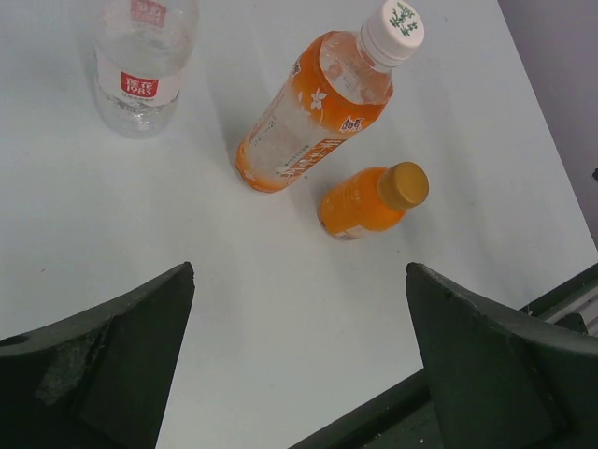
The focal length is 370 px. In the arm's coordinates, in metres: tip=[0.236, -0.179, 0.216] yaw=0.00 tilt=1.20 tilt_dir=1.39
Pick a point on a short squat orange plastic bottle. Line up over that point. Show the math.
Short squat orange plastic bottle: pixel (366, 205)
Going straight down, the gripper lands at: (203, 304)
Offset right in the image ≈ 0.126 m
Offset up in the image ≈ 0.086 m
Image right, in the arm's axes = (cos(yaw), sin(yaw)) = (cos(0.00), sin(0.00)) = (1.000, 0.000)
Image up, in the arm's axes = (-sin(yaw), cos(yaw)) = (0.000, 1.000)
Move = offset right · image right + offset up · image up = 0.126 · (1.000, 0.000) + 0.086 · (0.000, 1.000) = (0.126, 0.086) m
Target = tip + move = (0.236, -0.179) + (0.126, 0.086) = (0.362, -0.093) m
Distance to move = √(0.126² + 0.086²) = 0.153 m
Lined up already (within 0.02 m)? 0.153 ≥ 0.02, so no
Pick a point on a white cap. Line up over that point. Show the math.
White cap: pixel (393, 30)
Going straight down, the gripper lands at: (203, 304)
Offset right in the image ≈ 0.048 m
Offset up in the image ≈ 0.125 m
Image right, in the arm's axes = (cos(yaw), sin(yaw)) = (cos(0.00), sin(0.00)) = (1.000, 0.000)
Image up, in the arm's axes = (-sin(yaw), cos(yaw)) = (0.000, 1.000)
Move = offset right · image right + offset up · image up = 0.048 · (1.000, 0.000) + 0.125 · (0.000, 1.000) = (0.048, 0.125) m
Target = tip + move = (0.236, -0.179) + (0.048, 0.125) = (0.284, -0.054) m
Distance to move = √(0.048² + 0.125²) = 0.134 m
Lined up already (within 0.02 m)? 0.134 ≥ 0.02, so no
